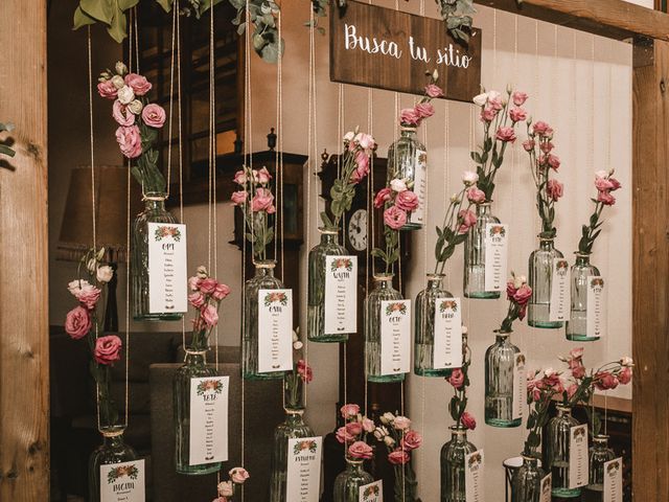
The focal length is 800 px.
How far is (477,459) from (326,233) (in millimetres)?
734

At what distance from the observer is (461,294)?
11.7ft

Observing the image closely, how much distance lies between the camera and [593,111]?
9.50ft

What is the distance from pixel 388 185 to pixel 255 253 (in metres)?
0.34

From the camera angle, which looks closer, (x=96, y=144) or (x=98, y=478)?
(x=98, y=478)

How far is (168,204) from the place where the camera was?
18.1ft

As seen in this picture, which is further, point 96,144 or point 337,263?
point 96,144

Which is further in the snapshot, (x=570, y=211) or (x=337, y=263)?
(x=570, y=211)

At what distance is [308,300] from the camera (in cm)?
176

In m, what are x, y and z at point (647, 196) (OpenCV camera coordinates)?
(0.91, -0.16, 2.32)

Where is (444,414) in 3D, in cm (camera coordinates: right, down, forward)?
(50, 74, 362)

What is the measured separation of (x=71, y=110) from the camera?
262 inches

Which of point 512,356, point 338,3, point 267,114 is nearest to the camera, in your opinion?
point 338,3

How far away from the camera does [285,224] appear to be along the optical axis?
449cm

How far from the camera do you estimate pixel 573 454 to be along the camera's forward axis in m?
2.19

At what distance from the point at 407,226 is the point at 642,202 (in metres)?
0.92

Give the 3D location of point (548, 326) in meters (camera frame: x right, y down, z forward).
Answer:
(0.57, 0.20, 2.14)

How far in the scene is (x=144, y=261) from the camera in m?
1.49

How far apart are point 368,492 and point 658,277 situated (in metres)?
1.10

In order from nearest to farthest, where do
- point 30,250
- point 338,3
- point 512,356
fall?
point 30,250 → point 338,3 → point 512,356

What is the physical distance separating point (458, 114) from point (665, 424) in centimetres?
172

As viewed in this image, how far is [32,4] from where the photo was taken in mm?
1313

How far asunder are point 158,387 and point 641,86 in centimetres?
180
